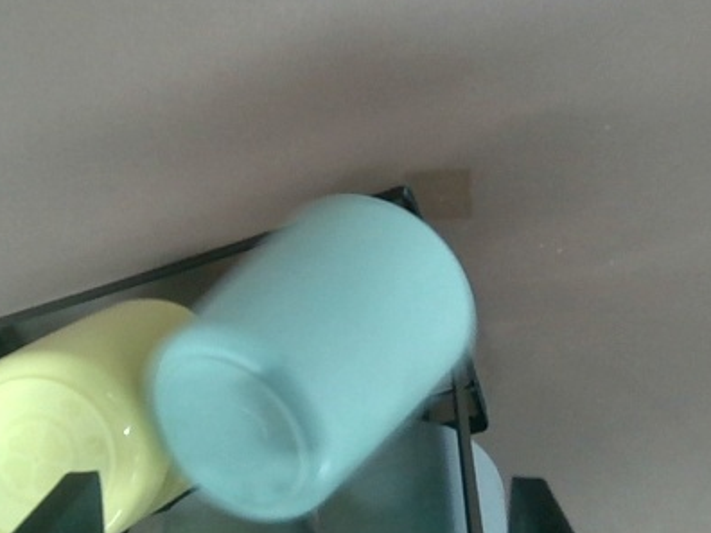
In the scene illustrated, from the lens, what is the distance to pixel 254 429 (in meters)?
0.18

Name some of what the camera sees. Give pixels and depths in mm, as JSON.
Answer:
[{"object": "mint cup", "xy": [309, 356], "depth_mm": 183}]

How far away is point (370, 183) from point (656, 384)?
176 mm

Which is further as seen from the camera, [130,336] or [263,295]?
[130,336]

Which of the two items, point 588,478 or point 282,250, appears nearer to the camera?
point 282,250

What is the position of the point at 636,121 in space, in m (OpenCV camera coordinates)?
(0.121, -0.063, 0.296)

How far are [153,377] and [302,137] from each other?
0.15 metres

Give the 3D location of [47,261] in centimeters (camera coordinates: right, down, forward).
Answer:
(-15.0, -0.3, 33.7)

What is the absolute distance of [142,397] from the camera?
197 mm

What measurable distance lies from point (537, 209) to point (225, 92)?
0.488ft

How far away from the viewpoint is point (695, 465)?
0.36 m

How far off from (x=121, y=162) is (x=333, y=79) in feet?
0.34

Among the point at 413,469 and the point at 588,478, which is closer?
the point at 413,469

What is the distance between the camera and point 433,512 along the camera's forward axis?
0.794 ft

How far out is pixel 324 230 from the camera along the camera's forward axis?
217 millimetres

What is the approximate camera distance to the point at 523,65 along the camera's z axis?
0.950 ft

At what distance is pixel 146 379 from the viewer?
198mm

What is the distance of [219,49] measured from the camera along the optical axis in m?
0.29
